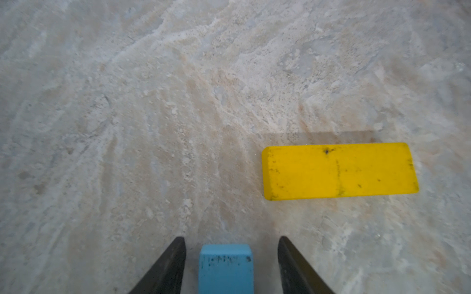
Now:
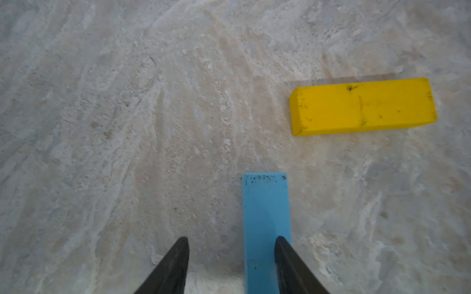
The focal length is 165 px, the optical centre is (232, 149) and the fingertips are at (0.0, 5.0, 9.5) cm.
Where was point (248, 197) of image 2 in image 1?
[203, 285]
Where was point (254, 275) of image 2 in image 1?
out of view
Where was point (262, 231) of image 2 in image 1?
out of view
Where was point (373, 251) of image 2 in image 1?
out of view
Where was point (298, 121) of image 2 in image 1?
[268, 187]
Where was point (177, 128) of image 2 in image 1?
[129, 183]
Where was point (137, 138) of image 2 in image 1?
[76, 194]
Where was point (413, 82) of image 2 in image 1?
[393, 147]
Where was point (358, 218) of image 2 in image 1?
out of view
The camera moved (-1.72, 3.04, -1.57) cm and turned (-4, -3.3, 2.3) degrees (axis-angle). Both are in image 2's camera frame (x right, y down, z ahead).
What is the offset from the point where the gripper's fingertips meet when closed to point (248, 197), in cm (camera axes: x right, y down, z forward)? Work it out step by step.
In image 1: (203, 285)
Lens distortion: small
Without the rotation = (203, 285) rotated by (4, 3.3, -2.3) degrees = (219, 267)
Parallax in y = 267 − 197 = 70 px
Pixels from centre = 267 − 149 = 118 px
Depth = (focal length × move down − pixels from centre × move ahead) / parallax = (165 × 3.04 − 118 × (-1.57)) / 70 = (501.6 − (-185.26)) / 70 = 686.86 / 70 = 9.8 cm
Right of the camera ≈ 0.9 cm
Down from the camera ≈ 2.7 cm
Offset = (right, down, depth) − fingertips = (0.9, 2.7, 9.8) − (0.0, 5.0, 9.5) = (0.9, -2.3, 0.3) cm
If I closed now, would that point be between the fingertips? no
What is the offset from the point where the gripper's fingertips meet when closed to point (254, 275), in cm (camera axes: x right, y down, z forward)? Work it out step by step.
In image 1: out of view, so can't triangulate
Depth by eye ≈ 9.2 cm
Right of the camera ≈ 1.2 cm
Down from the camera ≈ 6.6 cm
Offset = (right, down, depth) − fingertips = (1.2, 6.6, 9.2) − (0.0, 5.0, 9.5) = (1.2, 1.6, -0.3) cm
If I closed now, would that point be between the fingertips? maybe
